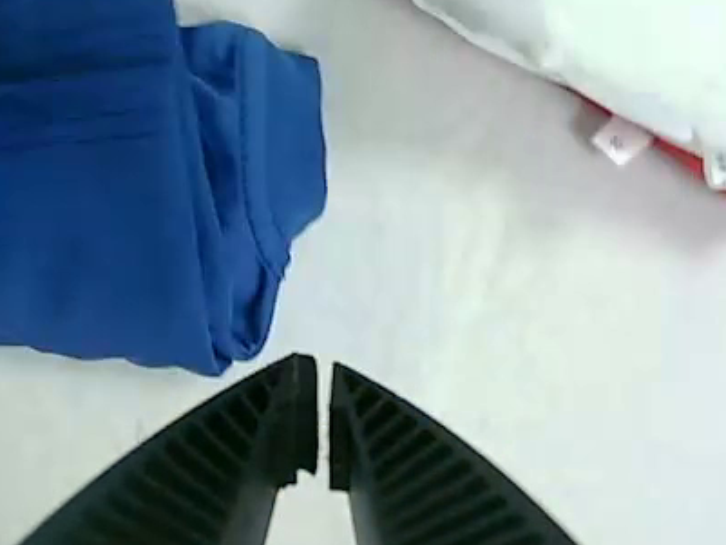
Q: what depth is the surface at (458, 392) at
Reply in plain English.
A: The surface at (458, 392) lies at roughly 26.1 centimetres from the camera.
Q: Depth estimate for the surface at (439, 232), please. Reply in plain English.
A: From the viewpoint of this photo, the surface at (439, 232) is 25.6 centimetres away.
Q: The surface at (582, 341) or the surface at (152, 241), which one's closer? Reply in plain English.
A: Of the surface at (152, 241) and the surface at (582, 341), the one in front from the camera's view is the surface at (152, 241).
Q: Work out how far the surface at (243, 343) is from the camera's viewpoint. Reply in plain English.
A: In camera coordinates, the surface at (243, 343) has a depth of 23.4 centimetres.
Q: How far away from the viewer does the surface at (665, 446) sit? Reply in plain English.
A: The distance between the camera and the surface at (665, 446) comes out to 27.3 centimetres.
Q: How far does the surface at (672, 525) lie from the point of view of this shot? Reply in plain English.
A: The distance between the lens and the surface at (672, 525) is 27.6 centimetres.
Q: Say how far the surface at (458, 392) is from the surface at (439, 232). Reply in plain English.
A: Measured point to point, the surface at (458, 392) and the surface at (439, 232) are 5.1 centimetres apart.
